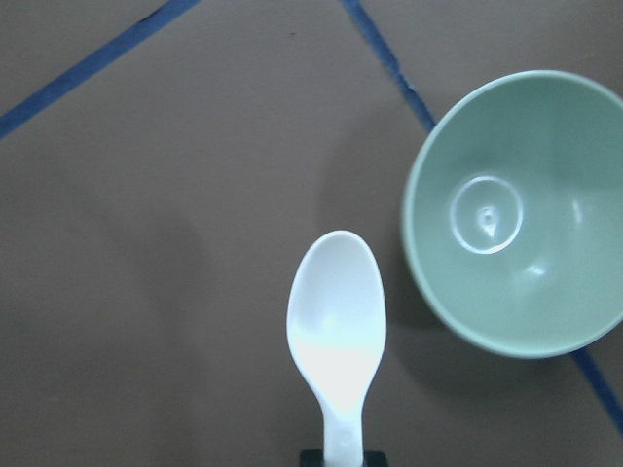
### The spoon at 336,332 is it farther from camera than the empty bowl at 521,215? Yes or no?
No

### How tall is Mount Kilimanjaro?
Mount Kilimanjaro is about 5,895 metres tall.

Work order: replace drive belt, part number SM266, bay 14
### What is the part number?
SM266

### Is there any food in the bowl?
No, it's empty

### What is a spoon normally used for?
Eating or stirring food

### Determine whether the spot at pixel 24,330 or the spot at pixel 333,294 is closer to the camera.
spot at pixel 333,294

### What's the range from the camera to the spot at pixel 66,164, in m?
0.246

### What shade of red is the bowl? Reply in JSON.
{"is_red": false, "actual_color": "pale green"}

